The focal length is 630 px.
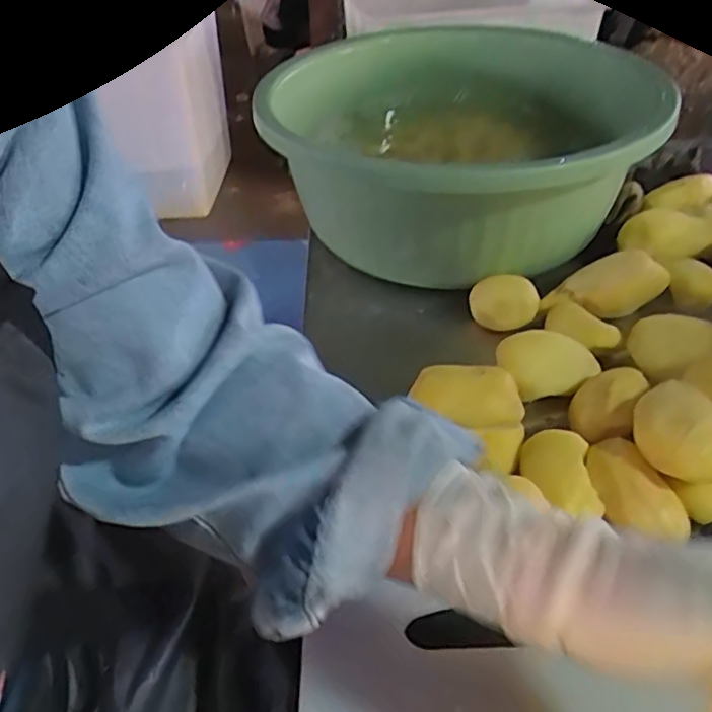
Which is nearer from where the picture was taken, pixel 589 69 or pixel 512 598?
pixel 512 598

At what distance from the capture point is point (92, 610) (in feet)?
1.22

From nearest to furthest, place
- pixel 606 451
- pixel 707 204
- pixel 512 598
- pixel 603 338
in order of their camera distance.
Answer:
pixel 512 598, pixel 606 451, pixel 603 338, pixel 707 204

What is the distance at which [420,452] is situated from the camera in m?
0.28

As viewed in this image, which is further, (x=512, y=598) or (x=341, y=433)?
(x=341, y=433)

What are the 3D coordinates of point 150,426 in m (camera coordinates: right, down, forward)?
(-0.093, 0.032, 0.287)

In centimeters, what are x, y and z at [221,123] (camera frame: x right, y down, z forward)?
(-51.0, -88.3, 240.9)

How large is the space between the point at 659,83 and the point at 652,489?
15.85 inches

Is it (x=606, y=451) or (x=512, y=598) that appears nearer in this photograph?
(x=512, y=598)

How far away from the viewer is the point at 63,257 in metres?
0.24

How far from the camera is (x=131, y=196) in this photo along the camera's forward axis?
27.2 centimetres

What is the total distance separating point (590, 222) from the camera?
668 mm

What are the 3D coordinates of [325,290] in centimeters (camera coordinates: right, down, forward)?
(-3.3, -7.0, 68.0)

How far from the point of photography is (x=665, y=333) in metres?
0.55

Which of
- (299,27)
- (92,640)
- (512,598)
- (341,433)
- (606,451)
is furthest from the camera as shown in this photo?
(299,27)

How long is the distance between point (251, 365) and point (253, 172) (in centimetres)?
232.9

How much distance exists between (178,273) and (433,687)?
0.26 m

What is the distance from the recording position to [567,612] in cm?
25.0

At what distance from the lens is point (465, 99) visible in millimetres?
845

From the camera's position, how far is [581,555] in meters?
0.25

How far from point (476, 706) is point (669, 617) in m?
0.16

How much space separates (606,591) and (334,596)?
11.8cm

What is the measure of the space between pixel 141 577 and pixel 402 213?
35.8cm
